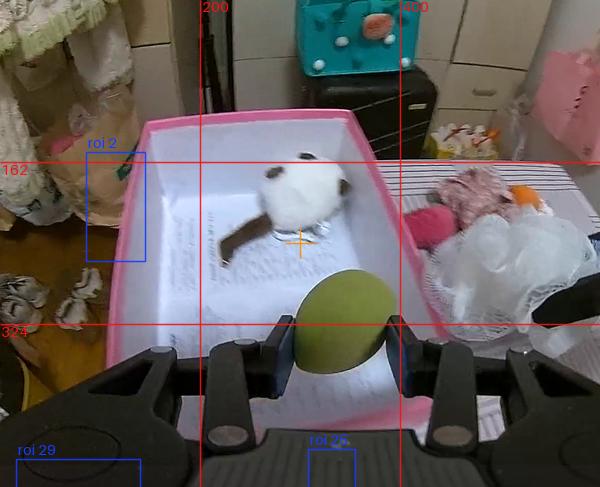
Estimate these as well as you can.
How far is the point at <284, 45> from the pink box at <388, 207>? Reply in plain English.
Measured point to point, the point at <284, 45> and the pink box at <388, 207> are 86.4 centimetres apart.
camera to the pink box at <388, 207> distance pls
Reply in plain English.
Measured from the camera, the pink box at <388, 207> is 29.7 centimetres away.
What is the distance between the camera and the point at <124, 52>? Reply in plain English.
The camera is separated from the point at <124, 52> by 95.6 centimetres.
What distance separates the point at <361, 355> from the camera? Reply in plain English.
The estimated depth of the point at <361, 355> from the camera is 14.4 centimetres.
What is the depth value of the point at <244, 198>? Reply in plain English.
Measured from the camera, the point at <244, 198> is 42.8 centimetres away.
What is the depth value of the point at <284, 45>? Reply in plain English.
The point at <284, 45> is at a depth of 97.3 centimetres.
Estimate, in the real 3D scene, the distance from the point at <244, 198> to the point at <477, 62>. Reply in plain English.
Measured in 3D, the distance from the point at <244, 198> to the point at <477, 62> is 107.3 centimetres.
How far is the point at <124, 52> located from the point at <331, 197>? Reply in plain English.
The segment joining the point at <124, 52> and the point at <331, 197> has a length of 96.5 centimetres.
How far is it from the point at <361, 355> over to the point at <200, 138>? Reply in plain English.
The distance from the point at <361, 355> to the point at <200, 138> is 29.3 centimetres.
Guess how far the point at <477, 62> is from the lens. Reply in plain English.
From the viewpoint of this photo, the point at <477, 62> is 107.9 centimetres away.
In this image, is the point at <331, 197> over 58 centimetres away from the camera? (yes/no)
No.
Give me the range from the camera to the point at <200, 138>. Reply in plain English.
Along the camera's viewing axis, the point at <200, 138> is 36.5 centimetres out.
